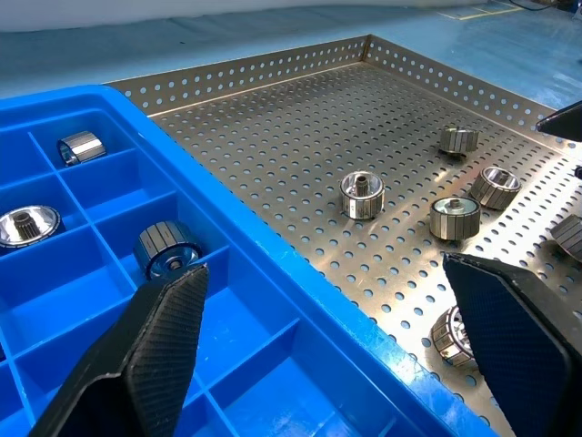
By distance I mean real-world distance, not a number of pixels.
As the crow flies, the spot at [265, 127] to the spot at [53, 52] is 11.0 in.
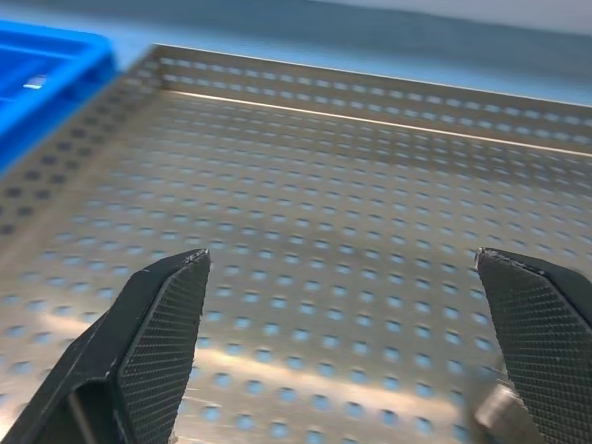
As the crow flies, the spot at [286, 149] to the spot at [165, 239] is 5.0 in.
